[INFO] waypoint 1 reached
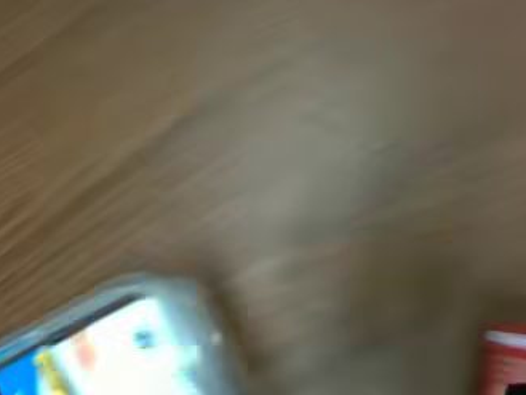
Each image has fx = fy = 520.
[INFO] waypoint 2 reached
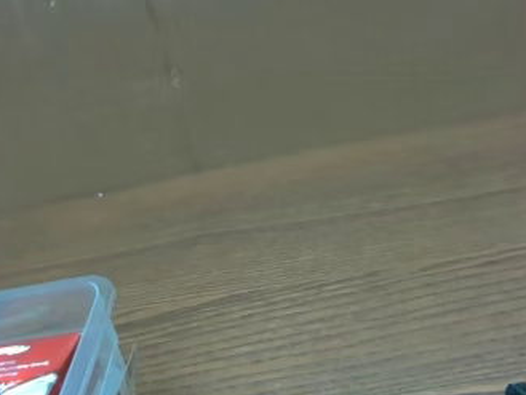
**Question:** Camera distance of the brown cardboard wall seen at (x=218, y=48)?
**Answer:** About 0.564 metres.

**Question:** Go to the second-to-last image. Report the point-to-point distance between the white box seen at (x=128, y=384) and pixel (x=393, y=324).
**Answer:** About 0.175 metres.

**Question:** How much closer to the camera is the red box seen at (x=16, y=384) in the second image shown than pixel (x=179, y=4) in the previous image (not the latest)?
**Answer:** 0.107 metres.

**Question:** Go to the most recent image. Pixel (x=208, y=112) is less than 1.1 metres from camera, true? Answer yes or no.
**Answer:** Yes.

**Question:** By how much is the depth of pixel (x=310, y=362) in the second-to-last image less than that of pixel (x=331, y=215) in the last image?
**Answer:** 0.142 metres.

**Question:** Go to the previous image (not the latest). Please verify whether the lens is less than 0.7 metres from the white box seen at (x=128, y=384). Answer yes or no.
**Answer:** Yes.

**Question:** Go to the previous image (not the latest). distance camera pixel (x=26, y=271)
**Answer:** About 0.377 metres.

